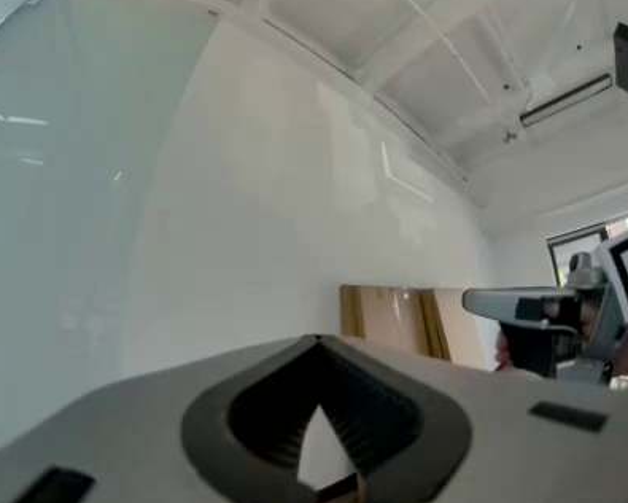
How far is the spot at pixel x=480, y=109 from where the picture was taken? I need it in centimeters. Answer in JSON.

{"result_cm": 237.5}

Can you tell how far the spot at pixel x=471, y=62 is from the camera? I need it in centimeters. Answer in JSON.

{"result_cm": 182.1}

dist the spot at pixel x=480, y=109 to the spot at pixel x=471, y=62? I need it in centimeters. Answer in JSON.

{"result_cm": 74.9}

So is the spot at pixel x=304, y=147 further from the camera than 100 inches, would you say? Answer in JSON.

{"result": false}

